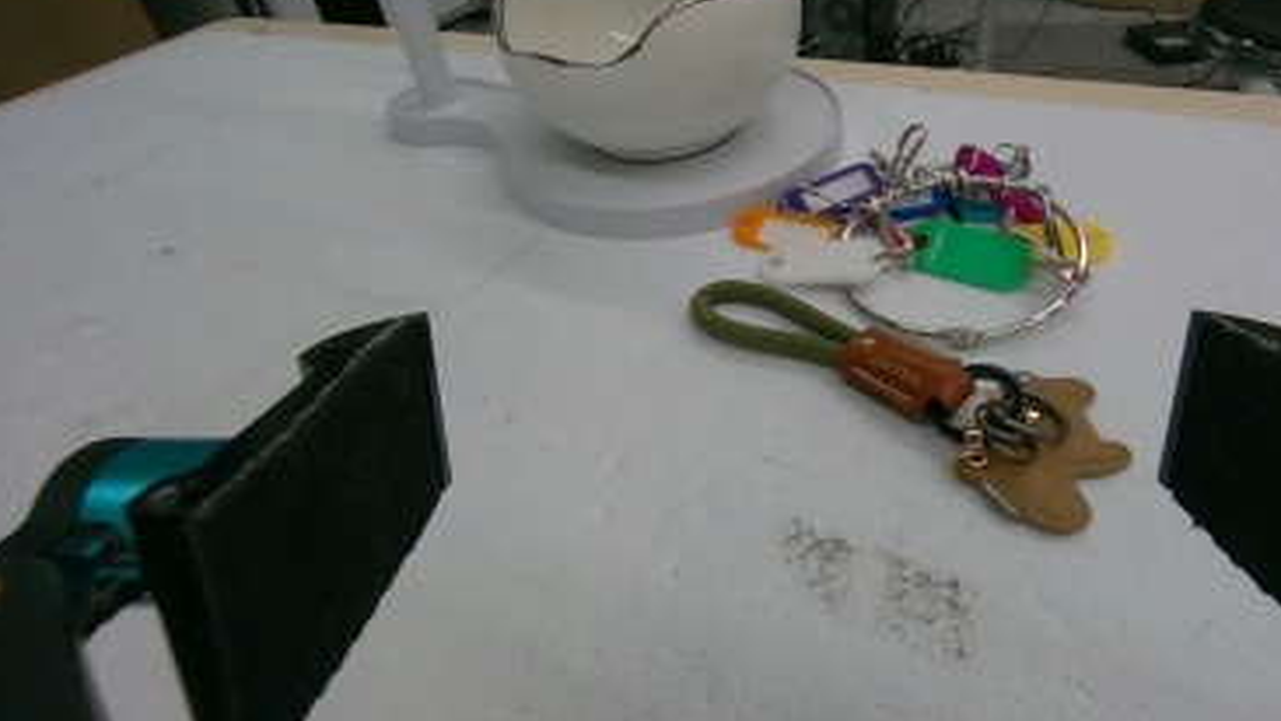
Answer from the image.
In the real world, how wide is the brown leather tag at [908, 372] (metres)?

Roughly 0.020 metres.

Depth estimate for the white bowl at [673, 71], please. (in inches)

Maybe 11.5 inches.

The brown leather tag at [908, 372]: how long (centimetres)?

I'd guess 3.9 centimetres.

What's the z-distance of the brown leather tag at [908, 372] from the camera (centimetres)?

It's roughly 22.9 centimetres from the lens.

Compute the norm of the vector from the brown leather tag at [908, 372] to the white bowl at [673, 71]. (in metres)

My estimate is 0.148 metres.

